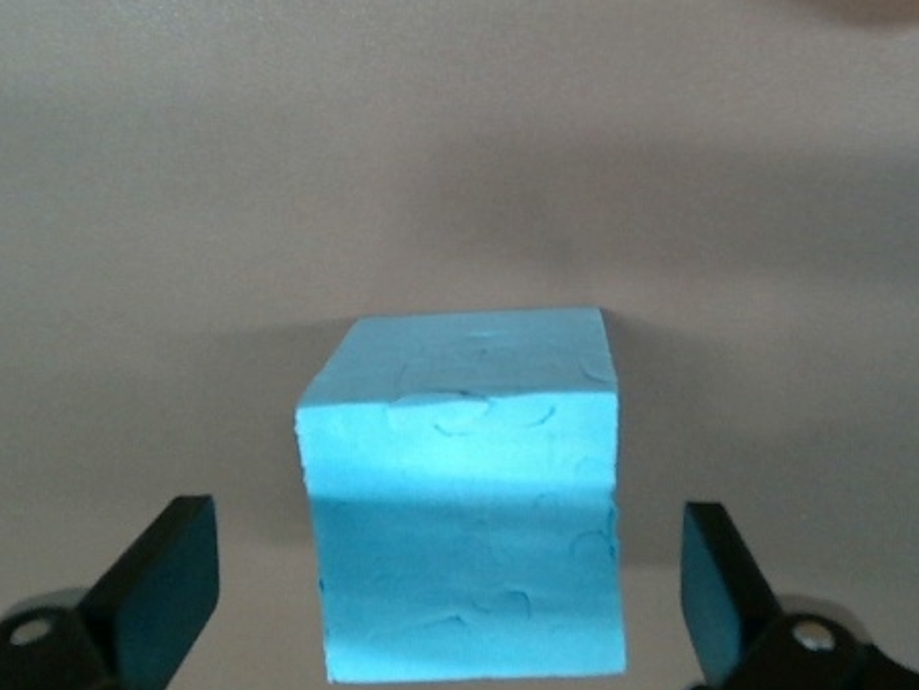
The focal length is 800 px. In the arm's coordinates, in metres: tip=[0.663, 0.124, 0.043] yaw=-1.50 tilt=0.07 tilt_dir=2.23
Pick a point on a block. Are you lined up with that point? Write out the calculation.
Block: pixel (455, 433)
Spot straight below the gripper: (456, 518)
Gap right in the picture ≈ 0.002 m
Gap up in the picture ≈ 0.024 m
Picture right, in the arm's axes = (cos(yaw), sin(yaw)) = (cos(-1.50), sin(-1.50)) = (0.071, -0.997)
Picture up, in the arm's axes = (-sin(yaw), cos(yaw)) = (0.997, 0.071)
Move = gap right × picture right + gap up × picture up = 0.002 × (0.071, -0.997) + 0.024 × (0.997, 0.071) = (0.024, 0.000) m
Target = tip + move = (0.663, 0.124) + (0.024, 0.000) = (0.687, 0.124) m
Length of the move = √(0.024² + 0.000²) = 0.024 m
Lined up (within 0.02 m)? 0.024 ≥ 0.02, so no
